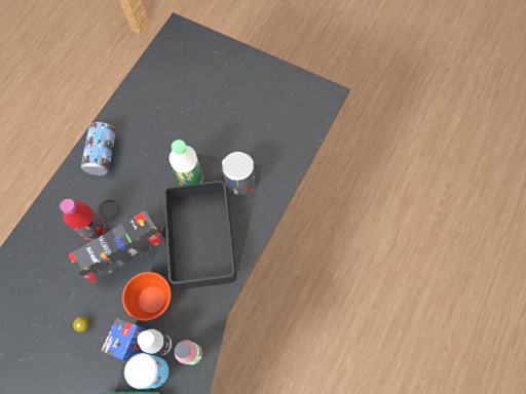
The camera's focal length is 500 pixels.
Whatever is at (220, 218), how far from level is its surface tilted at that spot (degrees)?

0

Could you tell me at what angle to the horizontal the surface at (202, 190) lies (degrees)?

88

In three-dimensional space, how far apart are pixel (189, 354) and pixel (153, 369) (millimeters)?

76

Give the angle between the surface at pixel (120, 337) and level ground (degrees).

0

